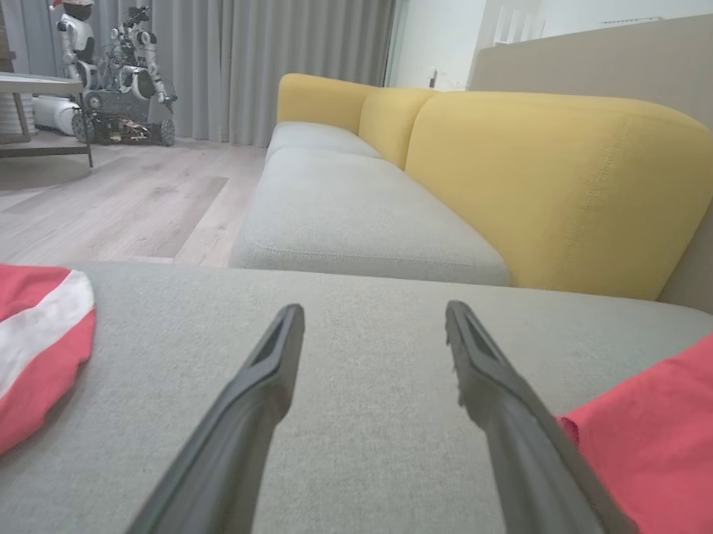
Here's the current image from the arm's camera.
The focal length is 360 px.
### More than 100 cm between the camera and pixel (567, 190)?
No.

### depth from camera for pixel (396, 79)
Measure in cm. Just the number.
306.4

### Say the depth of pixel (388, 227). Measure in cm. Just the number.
74.8

